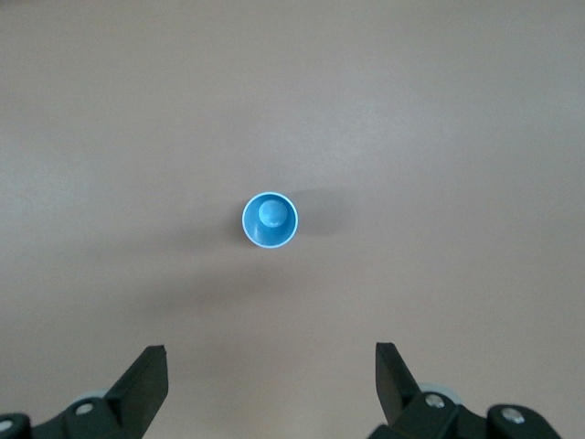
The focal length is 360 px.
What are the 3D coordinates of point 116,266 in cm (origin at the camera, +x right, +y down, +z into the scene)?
(-30.8, 7.9, 60.7)

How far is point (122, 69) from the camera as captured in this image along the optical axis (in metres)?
0.566

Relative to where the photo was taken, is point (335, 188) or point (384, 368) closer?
point (384, 368)

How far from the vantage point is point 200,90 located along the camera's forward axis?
572 millimetres

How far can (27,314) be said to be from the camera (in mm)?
615

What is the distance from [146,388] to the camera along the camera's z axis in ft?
0.423

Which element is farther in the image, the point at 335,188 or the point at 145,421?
the point at 335,188

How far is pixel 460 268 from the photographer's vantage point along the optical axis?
1.990 ft

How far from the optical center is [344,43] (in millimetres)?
561

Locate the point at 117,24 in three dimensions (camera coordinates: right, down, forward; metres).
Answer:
(-0.282, -0.313, 0.557)

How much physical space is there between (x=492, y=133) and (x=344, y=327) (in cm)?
41.1

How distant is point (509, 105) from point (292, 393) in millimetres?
616

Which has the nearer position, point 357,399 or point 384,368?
point 384,368

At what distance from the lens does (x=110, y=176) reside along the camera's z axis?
1.931ft

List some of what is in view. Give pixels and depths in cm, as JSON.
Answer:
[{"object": "cup", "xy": [271, 220], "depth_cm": 59.3}]

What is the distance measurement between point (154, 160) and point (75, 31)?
23.4cm

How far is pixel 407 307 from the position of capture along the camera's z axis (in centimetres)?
61.5

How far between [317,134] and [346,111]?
61 millimetres
